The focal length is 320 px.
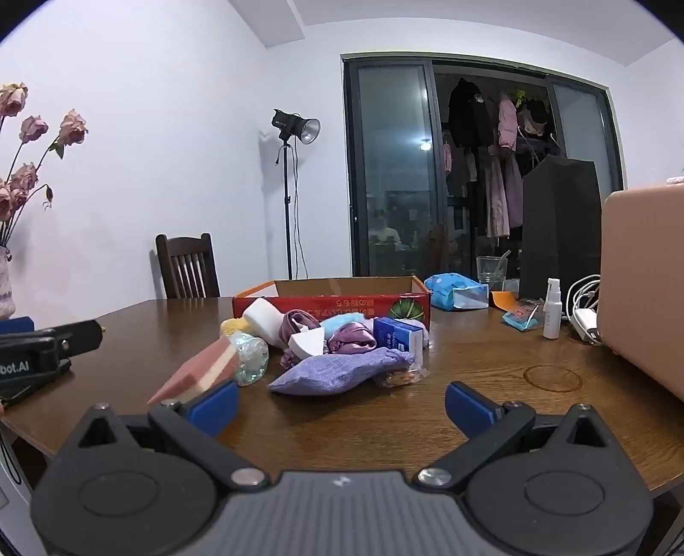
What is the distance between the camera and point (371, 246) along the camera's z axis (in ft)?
7.448

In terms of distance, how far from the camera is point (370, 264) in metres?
2.279

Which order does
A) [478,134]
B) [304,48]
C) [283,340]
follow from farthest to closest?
[478,134]
[304,48]
[283,340]

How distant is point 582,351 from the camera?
371 millimetres

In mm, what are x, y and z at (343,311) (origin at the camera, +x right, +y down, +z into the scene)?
(0, 3, 498)

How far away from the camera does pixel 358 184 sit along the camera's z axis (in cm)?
210.7

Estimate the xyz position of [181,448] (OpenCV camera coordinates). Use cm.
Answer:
(-3.9, 3.3, 6.4)

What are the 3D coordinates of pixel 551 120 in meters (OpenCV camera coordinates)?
(2.062, -1.863, 2.225)

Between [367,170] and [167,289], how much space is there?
1.644m

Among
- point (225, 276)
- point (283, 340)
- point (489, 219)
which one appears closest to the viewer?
point (283, 340)

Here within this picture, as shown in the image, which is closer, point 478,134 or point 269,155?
point 269,155

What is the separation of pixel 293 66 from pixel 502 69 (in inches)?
65.44

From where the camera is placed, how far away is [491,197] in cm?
295.3

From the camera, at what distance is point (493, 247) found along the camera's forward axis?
131.32 inches

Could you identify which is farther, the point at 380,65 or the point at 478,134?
the point at 478,134

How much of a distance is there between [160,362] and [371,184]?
2046 millimetres

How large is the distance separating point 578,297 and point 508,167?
3.085 metres

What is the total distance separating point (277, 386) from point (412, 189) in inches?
83.74

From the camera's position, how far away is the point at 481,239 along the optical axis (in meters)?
3.377

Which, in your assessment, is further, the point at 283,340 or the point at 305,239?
the point at 305,239

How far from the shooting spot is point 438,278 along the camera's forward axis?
717 millimetres

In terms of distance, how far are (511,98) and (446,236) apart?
1.915 meters

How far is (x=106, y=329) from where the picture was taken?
615 mm
